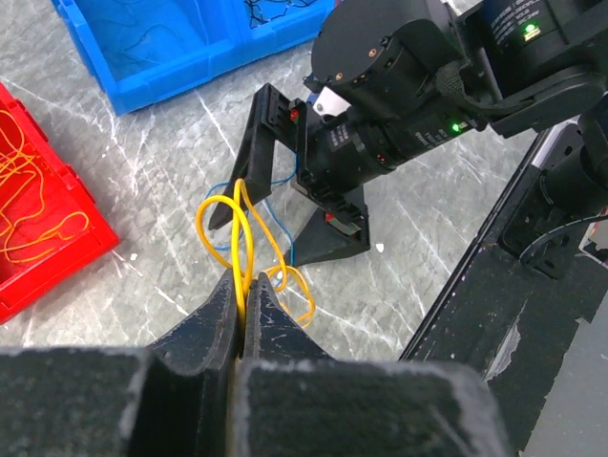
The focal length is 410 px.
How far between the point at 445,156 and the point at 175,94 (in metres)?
0.311

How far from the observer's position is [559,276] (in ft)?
1.420

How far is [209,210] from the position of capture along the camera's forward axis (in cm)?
41.5

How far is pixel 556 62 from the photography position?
22.6 centimetres

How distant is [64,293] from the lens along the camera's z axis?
36.1 centimetres

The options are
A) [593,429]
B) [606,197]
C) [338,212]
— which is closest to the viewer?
[338,212]

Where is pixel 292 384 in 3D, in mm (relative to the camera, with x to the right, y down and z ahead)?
(-1, 12, 32)

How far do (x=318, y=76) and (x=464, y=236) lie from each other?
279 mm

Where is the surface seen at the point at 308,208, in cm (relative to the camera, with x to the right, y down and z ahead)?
(0.4, -2.0, 43.2)

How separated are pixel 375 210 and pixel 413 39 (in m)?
0.240

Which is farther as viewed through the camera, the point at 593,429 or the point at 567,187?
the point at 567,187

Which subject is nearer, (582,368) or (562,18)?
(562,18)

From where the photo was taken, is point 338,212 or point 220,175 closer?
point 338,212

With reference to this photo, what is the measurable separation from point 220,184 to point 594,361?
1.310 ft

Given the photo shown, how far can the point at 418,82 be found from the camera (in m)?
0.241

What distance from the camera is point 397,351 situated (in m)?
0.388

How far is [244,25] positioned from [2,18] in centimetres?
31.7

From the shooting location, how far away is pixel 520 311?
1.366ft

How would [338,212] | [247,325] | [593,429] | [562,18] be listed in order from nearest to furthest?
[247,325] → [562,18] → [338,212] → [593,429]

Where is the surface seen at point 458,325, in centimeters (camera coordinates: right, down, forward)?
(14.7, 9.2, 40.5)

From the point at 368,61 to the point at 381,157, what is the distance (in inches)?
3.70

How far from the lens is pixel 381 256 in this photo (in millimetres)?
423

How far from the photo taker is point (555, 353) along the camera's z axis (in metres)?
0.405
